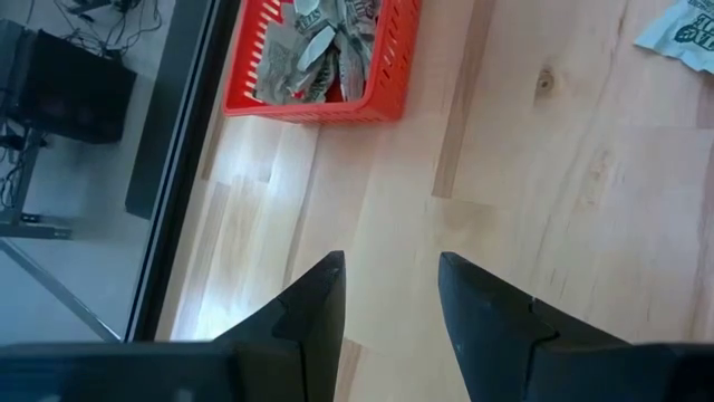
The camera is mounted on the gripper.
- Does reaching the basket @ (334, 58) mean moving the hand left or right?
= left
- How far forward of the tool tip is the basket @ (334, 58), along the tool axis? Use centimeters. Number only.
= 16.5
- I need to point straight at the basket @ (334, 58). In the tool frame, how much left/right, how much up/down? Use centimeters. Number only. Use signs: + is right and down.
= -2.8, -6.5
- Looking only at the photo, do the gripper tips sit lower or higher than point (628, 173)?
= lower
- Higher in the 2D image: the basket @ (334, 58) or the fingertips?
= the basket @ (334, 58)
